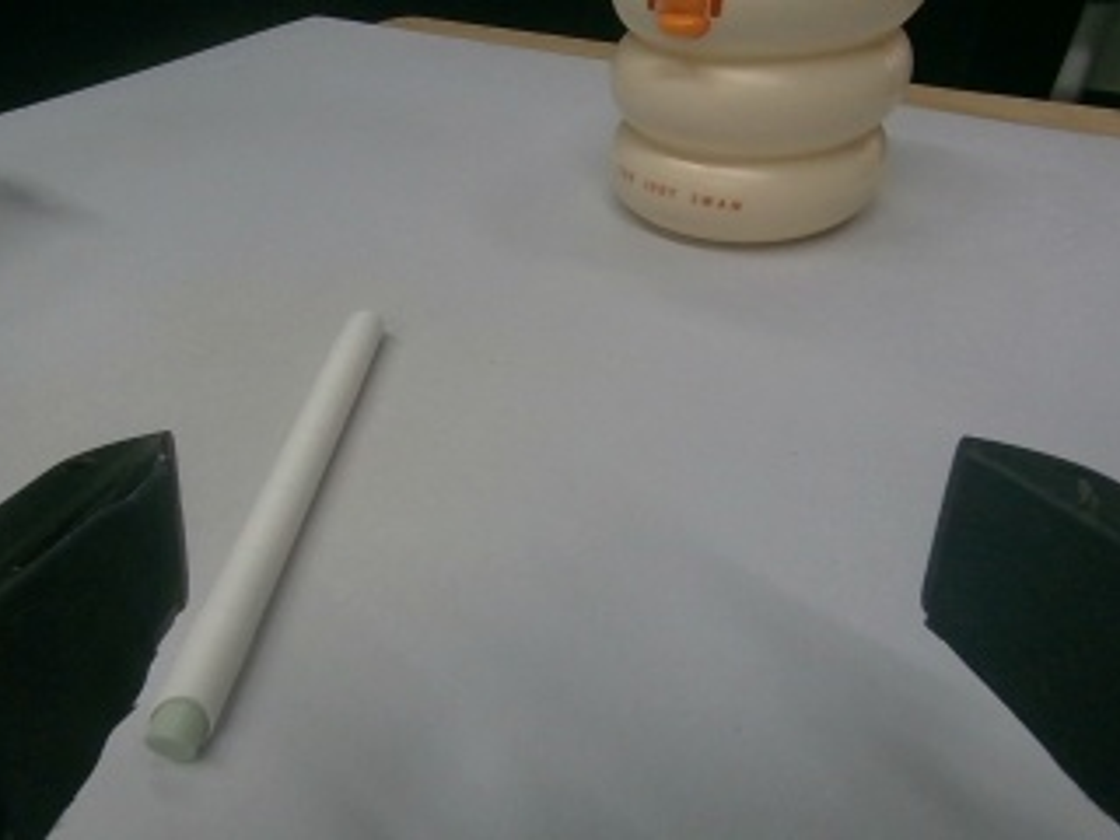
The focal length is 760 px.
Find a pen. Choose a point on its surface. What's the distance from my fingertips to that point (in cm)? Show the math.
Where the fingertips would meet: at (534, 463), depth ≈ 11.2 cm
Pen: at (274, 526), depth ≈ 18.4 cm
Ahead = object depth − fingertip depth = 18.4 − 11.2 = 7.2 cm
Right of the fingertips ≈ -5.7 cm
Down from the fingertips ≈ 1.9 cm
Distance = √(ahead² + right² + down²) = √(7.2² + (-5.7)² + 1.9²) = 9.4 cm
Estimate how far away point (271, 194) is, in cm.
35.9
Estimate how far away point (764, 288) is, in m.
0.261
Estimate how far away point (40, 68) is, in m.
0.556
